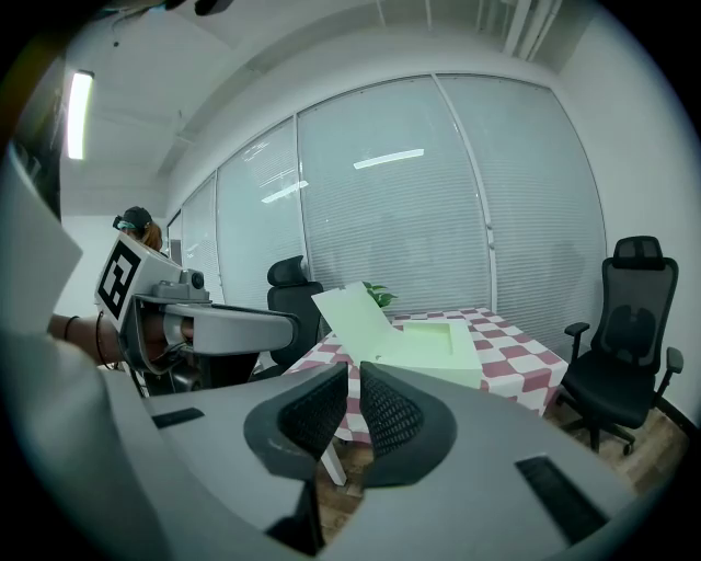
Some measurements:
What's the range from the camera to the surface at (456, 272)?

~82.3 centimeters.

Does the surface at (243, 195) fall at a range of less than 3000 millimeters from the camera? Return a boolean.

True

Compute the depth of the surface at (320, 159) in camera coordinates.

~96.7 centimeters.

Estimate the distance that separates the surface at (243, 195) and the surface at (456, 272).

~170.7 centimeters.

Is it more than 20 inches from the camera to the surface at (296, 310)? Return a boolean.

True

